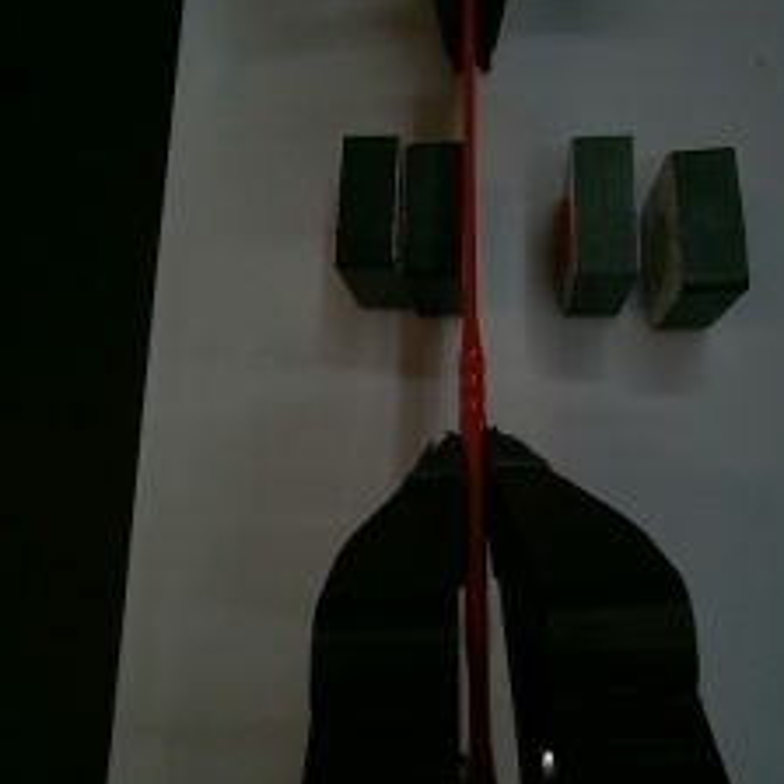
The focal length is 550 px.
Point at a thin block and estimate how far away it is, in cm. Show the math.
Location: (369, 232)
Edge pixels: (338, 224), (397, 220)
Apparent span = √((397 − 338)² + (224 − 220)²) = 59 px
True span ≈ 1.8 cm
Distance = focal length × true span / apparent span = 550 × 1.8 / 59 = 16.8 cm
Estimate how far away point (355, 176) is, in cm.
16.2
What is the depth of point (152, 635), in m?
0.182
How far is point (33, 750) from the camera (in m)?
0.179
